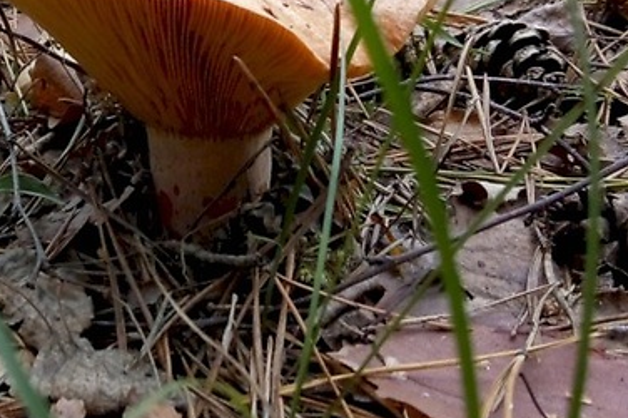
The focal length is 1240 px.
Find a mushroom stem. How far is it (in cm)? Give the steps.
Position in the image: (206, 174)
Opposite edges: (156, 188), (271, 158)
Size in pixels = √((271 - 156)² + (188 - 158)²) = 119 px
True size ≈ 2.4 cm
Depth = focal length × true size / size in pixels = 1240 × 2.4 / 119 = 25.0 cm
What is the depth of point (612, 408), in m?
0.211
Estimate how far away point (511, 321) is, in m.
0.235
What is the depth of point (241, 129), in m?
0.251
